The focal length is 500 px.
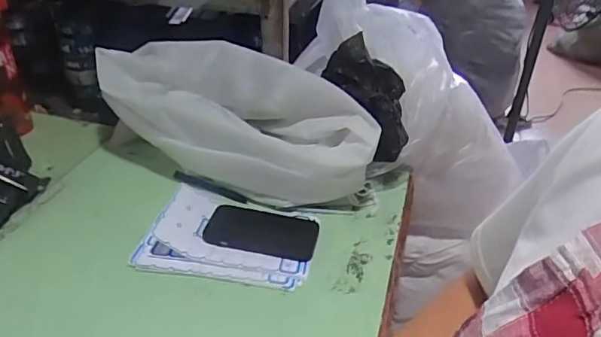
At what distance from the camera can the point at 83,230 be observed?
68.8 cm

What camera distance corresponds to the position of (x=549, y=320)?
0.744 ft

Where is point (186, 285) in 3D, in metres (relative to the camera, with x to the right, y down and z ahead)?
(-0.138, 0.141, 0.606)

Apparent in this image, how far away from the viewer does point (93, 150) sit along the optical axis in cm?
84.0

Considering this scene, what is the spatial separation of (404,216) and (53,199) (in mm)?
517

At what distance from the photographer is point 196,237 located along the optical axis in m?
0.66

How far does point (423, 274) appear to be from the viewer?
36.18 inches

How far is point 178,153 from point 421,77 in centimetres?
40.6

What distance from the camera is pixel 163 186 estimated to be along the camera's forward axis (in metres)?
0.77

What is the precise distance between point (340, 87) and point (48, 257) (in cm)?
45.7

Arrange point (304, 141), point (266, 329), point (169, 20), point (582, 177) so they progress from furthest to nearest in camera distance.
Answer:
point (169, 20)
point (304, 141)
point (266, 329)
point (582, 177)

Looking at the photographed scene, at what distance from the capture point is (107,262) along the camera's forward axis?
0.62 m

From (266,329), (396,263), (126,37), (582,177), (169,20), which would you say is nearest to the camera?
(582,177)

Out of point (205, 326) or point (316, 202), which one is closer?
point (205, 326)

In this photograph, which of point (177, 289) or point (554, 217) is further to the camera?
point (177, 289)

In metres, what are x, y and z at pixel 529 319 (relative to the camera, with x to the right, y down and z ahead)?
(0.107, 0.070, 0.234)

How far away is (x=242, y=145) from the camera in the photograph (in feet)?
2.23

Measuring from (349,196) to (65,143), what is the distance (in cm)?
48.4

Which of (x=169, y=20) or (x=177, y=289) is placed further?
(x=169, y=20)

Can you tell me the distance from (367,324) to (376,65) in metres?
0.40

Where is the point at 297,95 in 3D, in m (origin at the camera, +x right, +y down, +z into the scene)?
(-0.005, -0.110, 0.753)

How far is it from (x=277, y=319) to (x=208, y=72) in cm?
37.3

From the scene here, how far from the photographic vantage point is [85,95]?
95.9 cm
